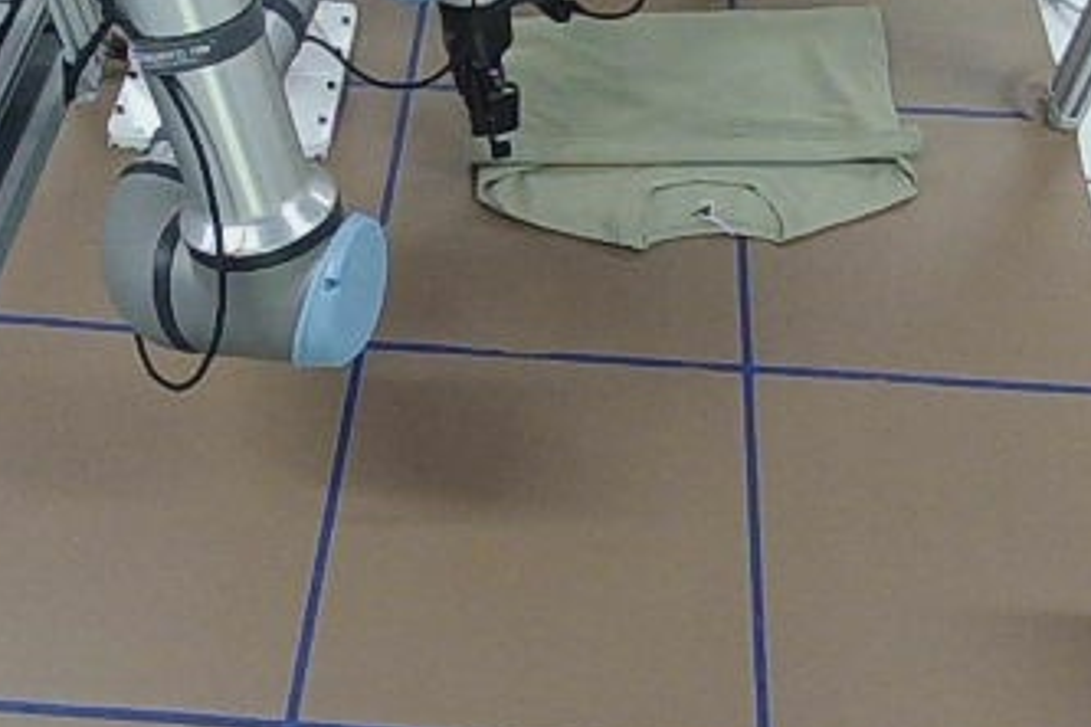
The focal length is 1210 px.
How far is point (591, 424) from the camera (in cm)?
119.3
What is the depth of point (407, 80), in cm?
147.4
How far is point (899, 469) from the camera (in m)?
1.171
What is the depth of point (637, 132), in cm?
142.3
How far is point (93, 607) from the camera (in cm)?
108.3
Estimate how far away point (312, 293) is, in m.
0.854
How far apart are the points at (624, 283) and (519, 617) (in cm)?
40.3
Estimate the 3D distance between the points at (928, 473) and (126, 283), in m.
0.754
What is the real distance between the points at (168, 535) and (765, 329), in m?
0.632
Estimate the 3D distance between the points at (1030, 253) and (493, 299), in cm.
59.3
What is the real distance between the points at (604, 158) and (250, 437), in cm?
52.1
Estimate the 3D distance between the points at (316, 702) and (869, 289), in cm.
71.5
